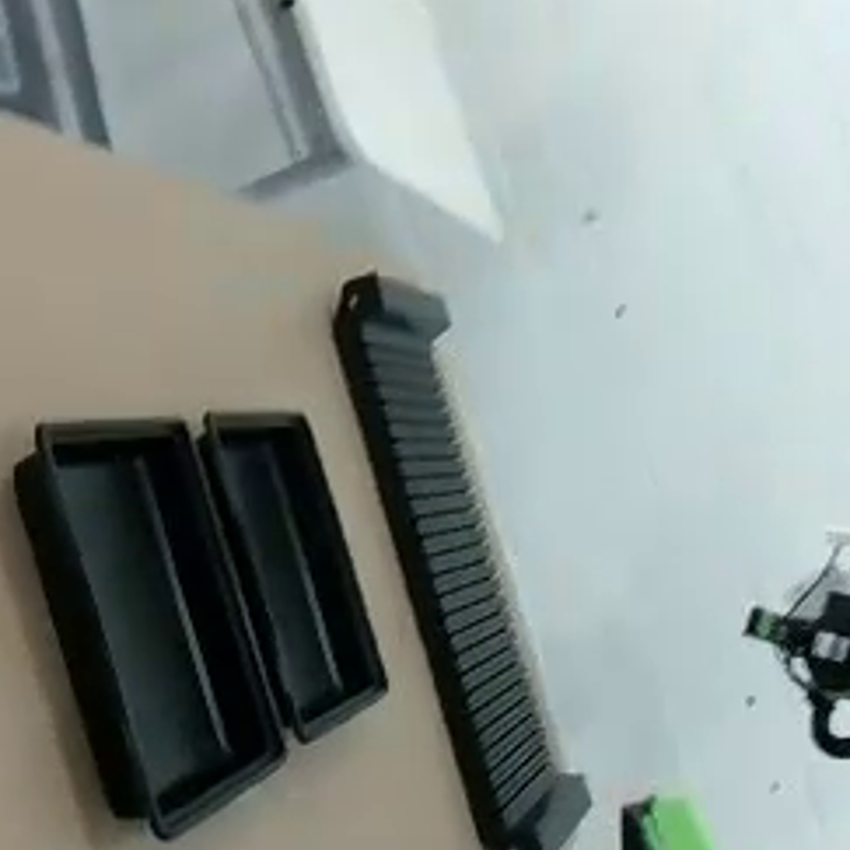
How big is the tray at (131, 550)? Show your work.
Real size ≈ 18.9 cm
Opposite edges: (91, 425), (209, 813)
Size in the image = √((209 − 91)² + (813 − 425)²) = 406 px
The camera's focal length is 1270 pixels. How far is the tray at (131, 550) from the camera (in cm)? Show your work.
Distance from the camera = focal length × real size ÷ size in the image = 1270 × 18.9 ÷ 406 = 59.1 cm
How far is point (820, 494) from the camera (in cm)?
194.5
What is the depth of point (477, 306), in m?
2.201
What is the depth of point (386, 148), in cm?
137.3
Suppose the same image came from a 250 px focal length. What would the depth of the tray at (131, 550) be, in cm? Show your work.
Distance from the camera = focal length × real size ÷ size in the image = 250 × 18.9 ÷ 406 = 11.6 cm
